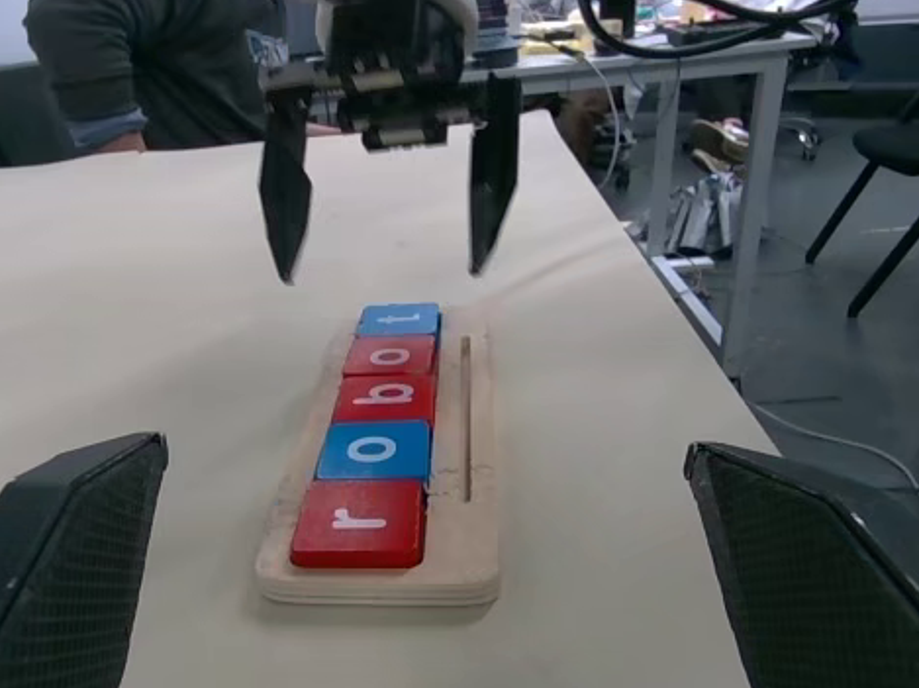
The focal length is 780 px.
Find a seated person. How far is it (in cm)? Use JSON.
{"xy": [157, 42], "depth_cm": 103.1}
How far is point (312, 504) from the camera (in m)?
0.20
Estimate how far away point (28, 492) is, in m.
0.08
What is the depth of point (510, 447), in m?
0.24
